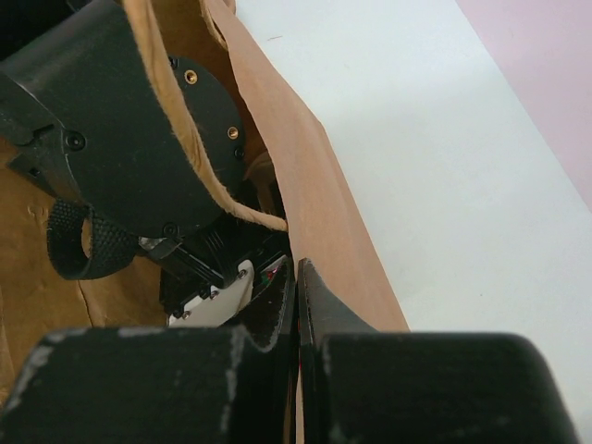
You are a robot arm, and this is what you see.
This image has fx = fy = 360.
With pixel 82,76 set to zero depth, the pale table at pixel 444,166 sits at 46 centimetres.
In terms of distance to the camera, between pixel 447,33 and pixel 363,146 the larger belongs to pixel 447,33.
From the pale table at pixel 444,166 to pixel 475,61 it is 24 centimetres.
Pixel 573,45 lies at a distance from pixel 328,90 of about 38 centimetres.
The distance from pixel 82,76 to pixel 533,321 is 60 centimetres.
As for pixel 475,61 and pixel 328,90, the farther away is pixel 475,61.
